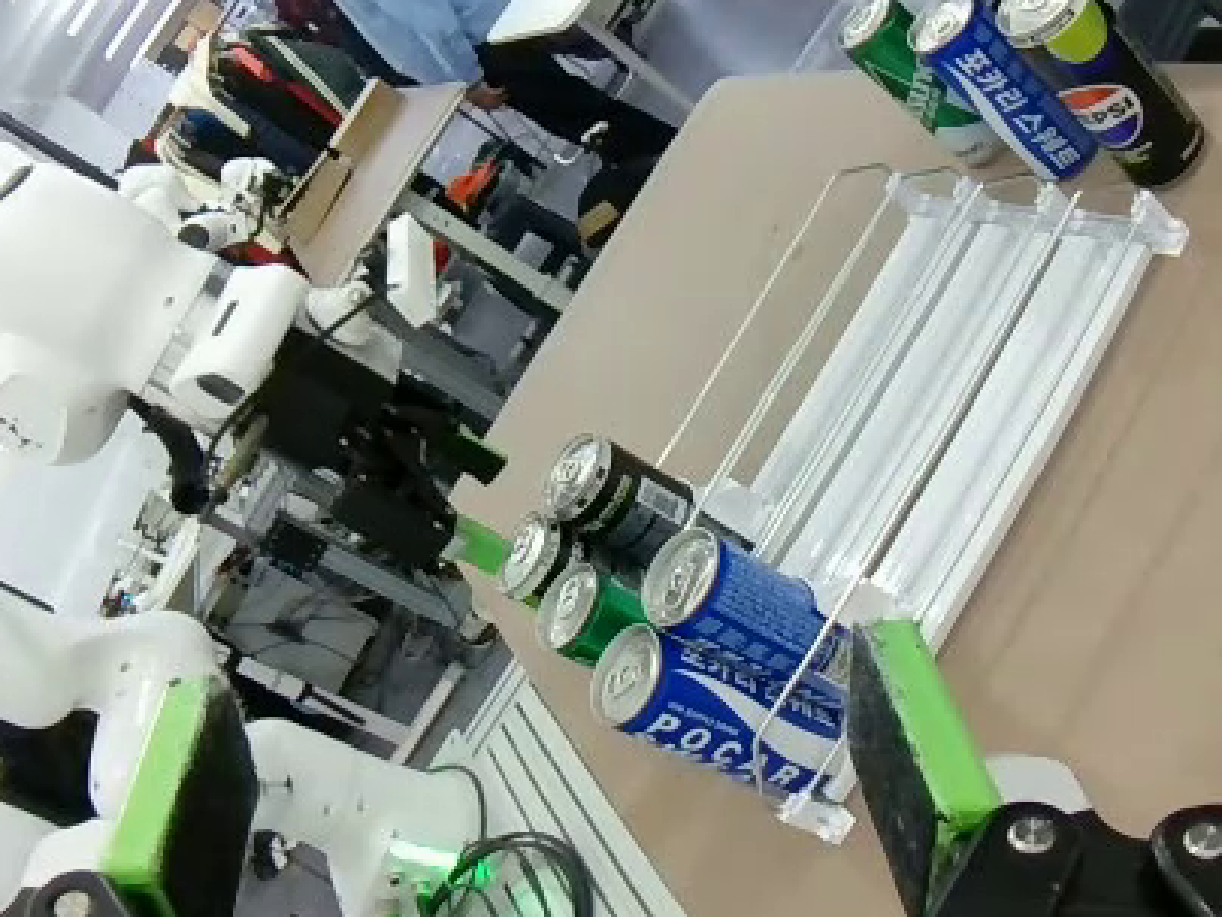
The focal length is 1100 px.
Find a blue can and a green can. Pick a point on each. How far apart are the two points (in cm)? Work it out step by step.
Blue can: at (957, 40), depth ~ 58.4 cm
Green can: at (585, 609), depth ~ 57.0 cm
Offset in the image plane ~ 37.7 cm
Depth offset = 58.4 - 57.0 = 1.4 cm
Distance = sqrt(offset in the image plane**2 + depth offset**2) = sqrt(37.7**2 + 1.4**2) = 37.7 cm
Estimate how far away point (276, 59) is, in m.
2.89
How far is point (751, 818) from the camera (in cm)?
58.7
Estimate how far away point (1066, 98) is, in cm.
57.3
